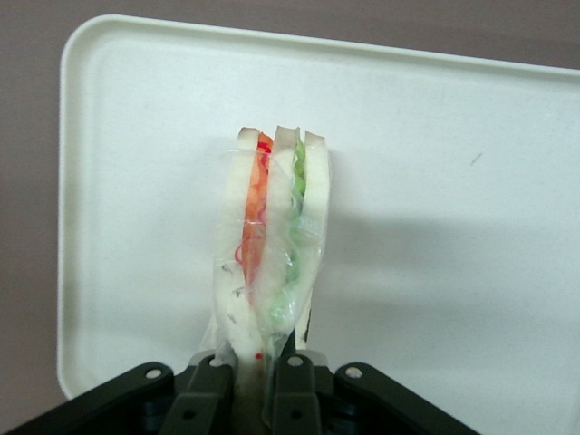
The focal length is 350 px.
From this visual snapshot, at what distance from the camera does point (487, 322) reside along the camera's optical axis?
237 mm

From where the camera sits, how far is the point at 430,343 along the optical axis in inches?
9.49

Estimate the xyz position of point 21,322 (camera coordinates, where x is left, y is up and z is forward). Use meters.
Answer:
(0.196, -0.072, 0.252)

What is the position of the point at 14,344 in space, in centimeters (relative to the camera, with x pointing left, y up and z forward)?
(20.2, -8.9, 25.5)

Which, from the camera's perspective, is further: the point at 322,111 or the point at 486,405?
the point at 486,405

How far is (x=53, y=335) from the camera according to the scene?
0.831 feet

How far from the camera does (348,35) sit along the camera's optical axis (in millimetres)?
213

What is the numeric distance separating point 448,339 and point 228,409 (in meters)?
0.184

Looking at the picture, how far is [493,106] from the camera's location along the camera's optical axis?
21.6cm

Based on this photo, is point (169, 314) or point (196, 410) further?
point (169, 314)

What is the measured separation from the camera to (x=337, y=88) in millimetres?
218

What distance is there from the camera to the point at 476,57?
0.212 meters

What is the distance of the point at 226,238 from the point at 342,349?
0.483 feet

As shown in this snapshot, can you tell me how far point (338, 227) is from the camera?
0.758 ft

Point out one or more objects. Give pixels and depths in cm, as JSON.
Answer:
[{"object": "sandwich", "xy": [267, 246], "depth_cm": 13.7}, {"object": "tray", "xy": [435, 181], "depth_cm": 22.4}]

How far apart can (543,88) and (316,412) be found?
0.763 feet

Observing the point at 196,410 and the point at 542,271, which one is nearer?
the point at 196,410

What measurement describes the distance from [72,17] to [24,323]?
0.695 feet
